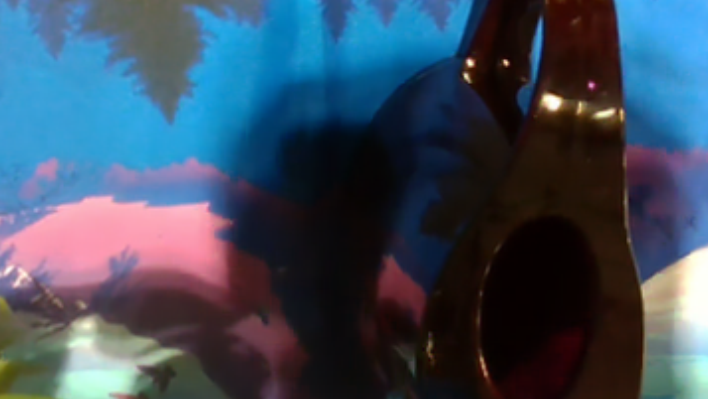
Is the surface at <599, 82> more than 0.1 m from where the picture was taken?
yes
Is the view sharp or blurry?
The view is blurry.
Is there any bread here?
No, no bread.
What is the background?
A colorful printed landscape scene
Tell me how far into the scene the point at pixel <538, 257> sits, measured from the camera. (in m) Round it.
0.31
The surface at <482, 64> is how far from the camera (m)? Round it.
0.37
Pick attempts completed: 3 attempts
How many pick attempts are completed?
3 pick attempts are completed.
